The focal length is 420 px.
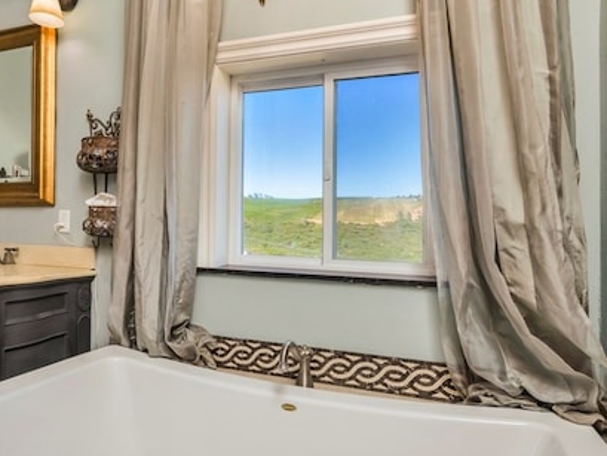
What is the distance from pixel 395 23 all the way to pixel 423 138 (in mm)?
436

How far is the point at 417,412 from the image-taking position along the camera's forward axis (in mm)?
1201

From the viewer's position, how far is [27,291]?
165 cm

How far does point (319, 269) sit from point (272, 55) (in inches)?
34.2

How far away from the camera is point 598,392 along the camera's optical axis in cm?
115

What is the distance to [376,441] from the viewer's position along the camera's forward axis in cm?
122

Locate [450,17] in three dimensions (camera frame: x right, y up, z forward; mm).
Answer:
(448, 645, 1310)

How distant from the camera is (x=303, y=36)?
5.23 feet

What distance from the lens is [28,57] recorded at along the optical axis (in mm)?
2075

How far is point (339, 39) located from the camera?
1558 mm

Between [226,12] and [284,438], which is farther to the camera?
[226,12]

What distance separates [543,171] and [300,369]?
3.13 feet

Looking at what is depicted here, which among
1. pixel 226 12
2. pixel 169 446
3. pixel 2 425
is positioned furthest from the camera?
pixel 226 12

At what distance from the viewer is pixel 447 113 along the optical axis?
131 cm

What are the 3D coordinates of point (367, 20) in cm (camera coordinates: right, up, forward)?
(23, 75, 154)

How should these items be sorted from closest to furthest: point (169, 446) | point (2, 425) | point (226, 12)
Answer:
point (2, 425) → point (169, 446) → point (226, 12)

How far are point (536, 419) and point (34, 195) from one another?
7.36ft

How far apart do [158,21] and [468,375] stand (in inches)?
67.3

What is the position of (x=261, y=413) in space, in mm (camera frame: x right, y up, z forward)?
(-132, -584, 1317)

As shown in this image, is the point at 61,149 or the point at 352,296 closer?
the point at 352,296

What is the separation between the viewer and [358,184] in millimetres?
1744

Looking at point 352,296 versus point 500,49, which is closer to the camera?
point 500,49

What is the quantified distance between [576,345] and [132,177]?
161 cm
